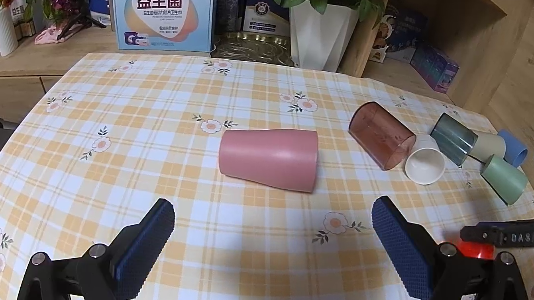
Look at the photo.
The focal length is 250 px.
(1) From the viewpoint of someone looking out from the camera, is the white cup at (425, 166) on their left or right?
Solution: right
(2) If a box is put right beside the white cup at (425, 166) on its left-hand side in the picture, is it horizontally closer to the pink cup at (281, 158) than the white cup at (425, 166) is?
Solution: yes
(3) Suppose someone rolled the red cup at (383, 136) directly at the pink cup at (281, 158). Would it head toward the right or left of the photo?
Solution: left
